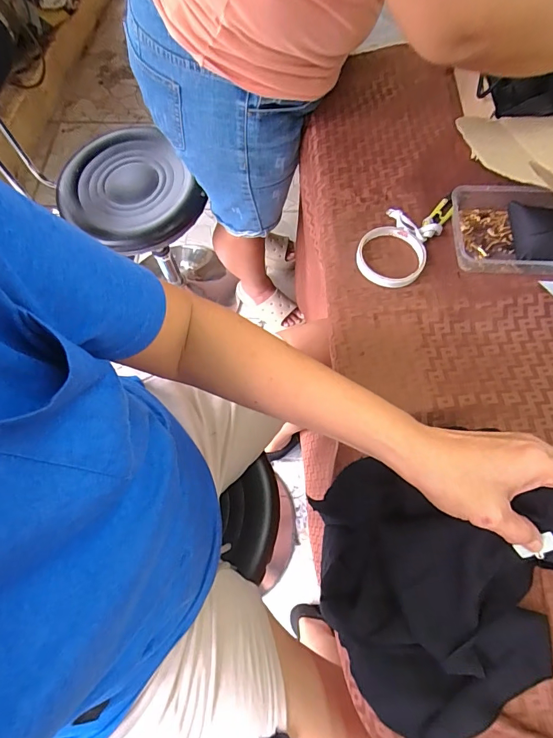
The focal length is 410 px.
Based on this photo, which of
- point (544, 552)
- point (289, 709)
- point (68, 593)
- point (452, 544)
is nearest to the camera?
point (68, 593)

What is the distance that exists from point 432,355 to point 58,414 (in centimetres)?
38.8

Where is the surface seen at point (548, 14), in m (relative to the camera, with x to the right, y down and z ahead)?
(0.249, -0.325, 0.372)

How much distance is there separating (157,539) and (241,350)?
6.74 inches

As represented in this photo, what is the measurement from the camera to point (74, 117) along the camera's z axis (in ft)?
5.156

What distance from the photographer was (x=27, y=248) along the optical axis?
0.233 meters

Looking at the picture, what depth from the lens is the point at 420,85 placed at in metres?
0.640

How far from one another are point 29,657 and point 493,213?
25.27 inches

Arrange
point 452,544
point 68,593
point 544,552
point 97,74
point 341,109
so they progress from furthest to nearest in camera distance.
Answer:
point 97,74 > point 341,109 > point 452,544 > point 544,552 > point 68,593

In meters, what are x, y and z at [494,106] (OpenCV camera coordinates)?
(0.287, -0.346, 0.535)

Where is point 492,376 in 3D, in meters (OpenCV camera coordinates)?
(0.250, 0.009, 0.469)

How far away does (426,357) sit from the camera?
0.469m

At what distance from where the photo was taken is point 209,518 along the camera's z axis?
0.462m

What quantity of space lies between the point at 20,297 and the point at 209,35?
17.08 inches

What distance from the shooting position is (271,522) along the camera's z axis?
24.20 inches

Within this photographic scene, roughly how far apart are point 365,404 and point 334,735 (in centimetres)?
39.3

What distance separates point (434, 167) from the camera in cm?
57.5

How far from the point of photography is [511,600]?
364 millimetres

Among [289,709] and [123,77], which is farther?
[123,77]

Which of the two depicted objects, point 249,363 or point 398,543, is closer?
point 249,363

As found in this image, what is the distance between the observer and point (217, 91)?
53.8 centimetres

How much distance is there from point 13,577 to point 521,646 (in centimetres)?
41.8

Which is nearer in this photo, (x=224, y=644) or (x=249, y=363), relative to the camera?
(x=249, y=363)
